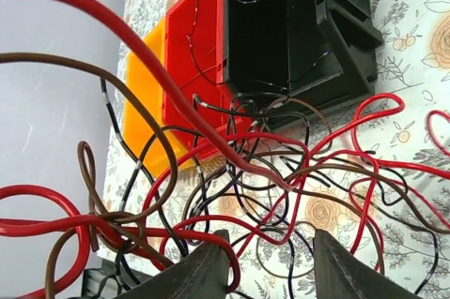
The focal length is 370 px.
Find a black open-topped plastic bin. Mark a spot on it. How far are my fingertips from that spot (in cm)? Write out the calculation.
Where the fingertips would meet: at (272, 240), depth ≈ 14.9 cm
Black open-topped plastic bin: at (301, 38), depth ≈ 37.2 cm
Ahead = object depth - fingertip depth = 37.2 - 14.9 = 22.3 cm
Right of the fingertips ≈ 2.7 cm
Down from the fingertips ≈ -17.5 cm
Straight-line distance = sqrt(ahead^2 + right^2 + down^2) = sqrt(22.3^2 + 2.7^2 + (-17.5)^2) = 28.5 cm
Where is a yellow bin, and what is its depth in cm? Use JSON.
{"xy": [140, 81], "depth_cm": 52.7}
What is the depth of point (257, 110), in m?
0.341
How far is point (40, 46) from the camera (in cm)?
76.0
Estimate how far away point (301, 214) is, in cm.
35.1
